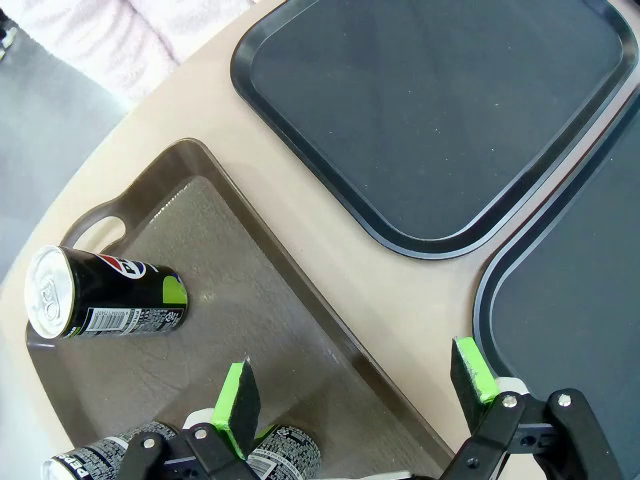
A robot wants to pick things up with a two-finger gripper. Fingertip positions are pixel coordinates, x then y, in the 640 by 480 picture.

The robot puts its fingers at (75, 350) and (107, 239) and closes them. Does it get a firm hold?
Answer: Yes

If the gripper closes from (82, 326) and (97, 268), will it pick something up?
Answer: No

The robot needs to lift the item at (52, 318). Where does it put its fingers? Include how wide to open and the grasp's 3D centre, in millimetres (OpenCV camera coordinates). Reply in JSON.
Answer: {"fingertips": [[87, 234], [87, 353]], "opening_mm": 73, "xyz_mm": [-141, 29, 186]}

